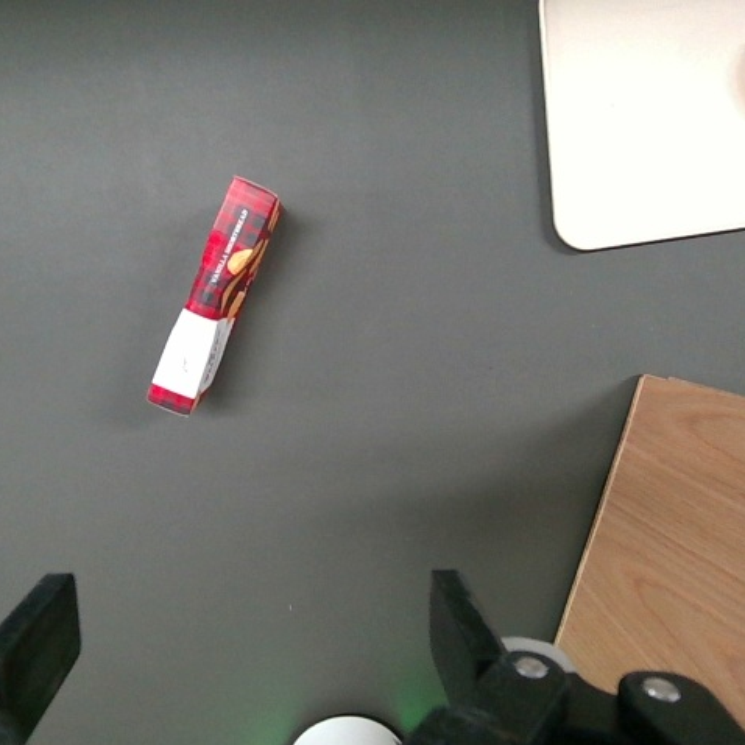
How much reach is still needed along the approach axis to get level with the box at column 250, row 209? -> 37.6 cm
How far up or down in the gripper frame must the TCP shift to be aligned with the box? -> up 13.8 cm
